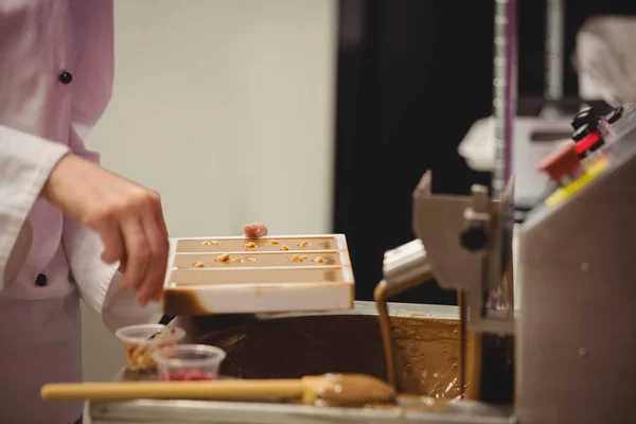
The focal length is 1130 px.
Lengthwise, the clear plastic container seen at (189, 363) comes in at around 0.067 meters.
The clear plastic container seen at (189, 363) and the red plastic part on machine seen at (561, 162) are 0.414 meters apart.
The estimated distance from the white mould tray seen at (259, 275) to the wooden spatula seen at (234, 390) is 0.193 meters.
